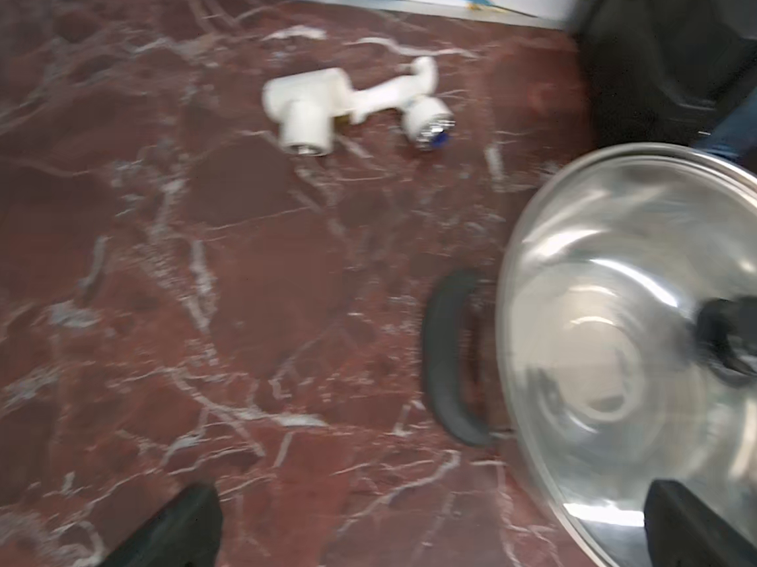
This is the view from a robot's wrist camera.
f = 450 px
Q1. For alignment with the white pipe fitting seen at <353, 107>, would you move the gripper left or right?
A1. Left

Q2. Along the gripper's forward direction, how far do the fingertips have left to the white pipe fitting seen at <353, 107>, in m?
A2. About 0.324 metres

